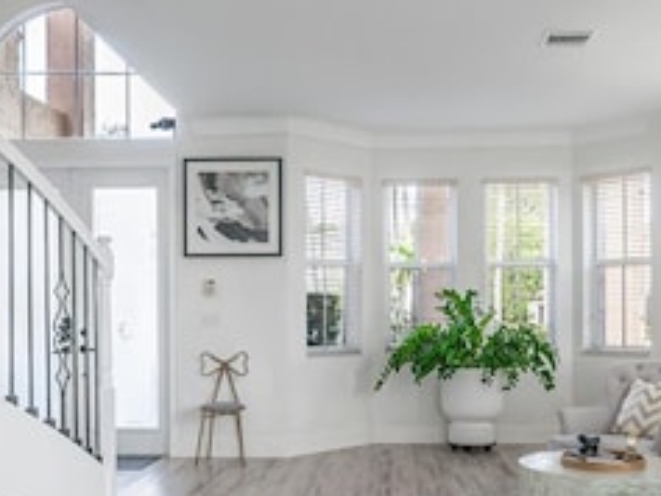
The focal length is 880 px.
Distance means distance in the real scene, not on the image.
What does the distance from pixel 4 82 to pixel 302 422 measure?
3.78m

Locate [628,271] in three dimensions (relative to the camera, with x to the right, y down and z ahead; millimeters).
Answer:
(2529, 212, 7389)

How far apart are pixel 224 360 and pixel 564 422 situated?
284 centimetres

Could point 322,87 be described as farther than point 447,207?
No

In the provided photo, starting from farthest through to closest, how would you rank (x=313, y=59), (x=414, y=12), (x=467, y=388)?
(x=467, y=388) > (x=313, y=59) > (x=414, y=12)

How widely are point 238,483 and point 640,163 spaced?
4.11 metres

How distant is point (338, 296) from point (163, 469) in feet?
7.06

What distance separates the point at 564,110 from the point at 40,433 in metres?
4.83

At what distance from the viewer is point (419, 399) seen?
7.65 m

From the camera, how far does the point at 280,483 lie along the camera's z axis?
5.98m

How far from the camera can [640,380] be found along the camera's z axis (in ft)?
18.1

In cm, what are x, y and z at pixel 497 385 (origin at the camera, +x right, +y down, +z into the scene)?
(138, 114, 713)

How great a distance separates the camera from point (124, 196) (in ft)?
24.5

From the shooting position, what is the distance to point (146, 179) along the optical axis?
7438mm

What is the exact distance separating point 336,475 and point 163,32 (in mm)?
3229

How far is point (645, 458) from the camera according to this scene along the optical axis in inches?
167

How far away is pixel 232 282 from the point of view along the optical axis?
7243 millimetres

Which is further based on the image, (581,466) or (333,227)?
(333,227)

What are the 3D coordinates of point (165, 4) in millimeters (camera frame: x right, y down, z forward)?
(-821, -1214, 4610)

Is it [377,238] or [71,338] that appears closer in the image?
[71,338]

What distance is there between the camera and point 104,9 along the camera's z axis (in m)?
4.70

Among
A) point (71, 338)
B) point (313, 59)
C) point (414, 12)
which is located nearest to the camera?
point (71, 338)

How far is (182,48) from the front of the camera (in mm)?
5384
